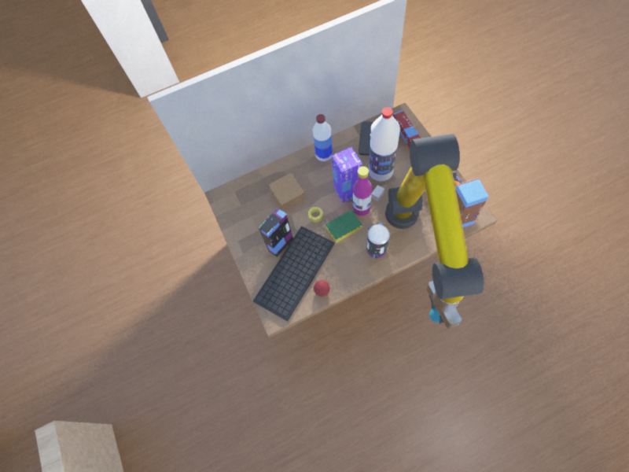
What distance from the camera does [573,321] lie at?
6.146 ft

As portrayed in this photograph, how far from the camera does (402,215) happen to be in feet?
4.655

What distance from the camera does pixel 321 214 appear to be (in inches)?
58.34

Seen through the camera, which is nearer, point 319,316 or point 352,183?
point 352,183

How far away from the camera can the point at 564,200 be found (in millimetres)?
2117

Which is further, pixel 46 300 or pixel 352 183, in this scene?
pixel 46 300

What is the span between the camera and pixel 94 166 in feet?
7.962

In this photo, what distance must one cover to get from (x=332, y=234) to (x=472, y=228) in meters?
0.465

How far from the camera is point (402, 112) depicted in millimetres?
1607

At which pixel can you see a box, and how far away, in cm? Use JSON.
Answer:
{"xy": [345, 173], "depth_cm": 135.8}

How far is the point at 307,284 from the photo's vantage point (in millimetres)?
1385

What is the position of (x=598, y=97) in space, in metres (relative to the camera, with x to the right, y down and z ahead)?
(1.543, -0.753, 2.363)

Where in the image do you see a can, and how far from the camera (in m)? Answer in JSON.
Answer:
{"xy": [377, 241], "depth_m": 1.312}

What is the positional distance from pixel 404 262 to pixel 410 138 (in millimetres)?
464

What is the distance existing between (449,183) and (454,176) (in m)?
0.589

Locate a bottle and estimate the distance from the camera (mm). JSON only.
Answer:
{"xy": [384, 146], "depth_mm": 1361}

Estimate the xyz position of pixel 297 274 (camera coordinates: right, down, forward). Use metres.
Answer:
(-0.054, 0.123, 1.399)

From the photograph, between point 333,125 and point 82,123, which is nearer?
point 333,125

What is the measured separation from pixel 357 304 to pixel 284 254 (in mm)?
666

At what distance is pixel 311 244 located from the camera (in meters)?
1.440
